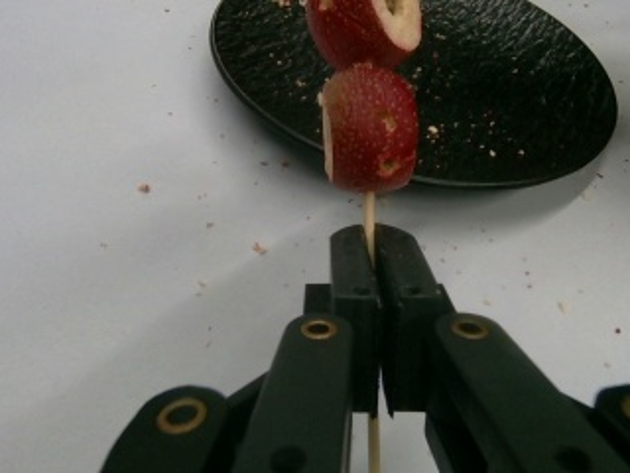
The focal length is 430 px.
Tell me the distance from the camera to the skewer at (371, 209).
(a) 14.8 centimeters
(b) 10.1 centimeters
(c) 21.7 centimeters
b
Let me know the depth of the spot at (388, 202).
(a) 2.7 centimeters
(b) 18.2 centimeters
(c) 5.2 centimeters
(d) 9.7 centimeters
b
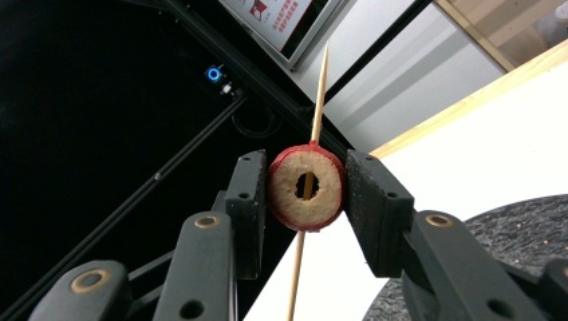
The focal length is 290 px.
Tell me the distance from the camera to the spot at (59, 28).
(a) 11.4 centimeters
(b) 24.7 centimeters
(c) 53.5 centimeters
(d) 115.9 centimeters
d
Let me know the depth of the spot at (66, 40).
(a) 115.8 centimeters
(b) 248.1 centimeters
a
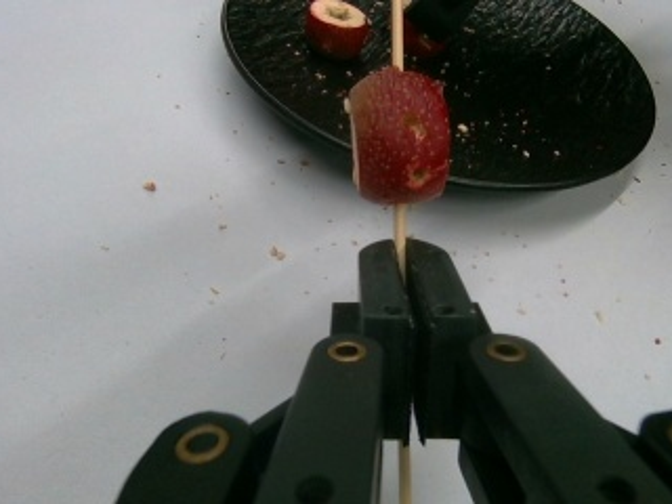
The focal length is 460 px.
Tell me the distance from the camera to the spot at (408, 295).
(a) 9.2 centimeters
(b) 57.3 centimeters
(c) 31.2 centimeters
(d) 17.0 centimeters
a
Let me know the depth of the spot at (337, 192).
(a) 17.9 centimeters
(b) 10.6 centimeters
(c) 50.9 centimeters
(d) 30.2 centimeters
a
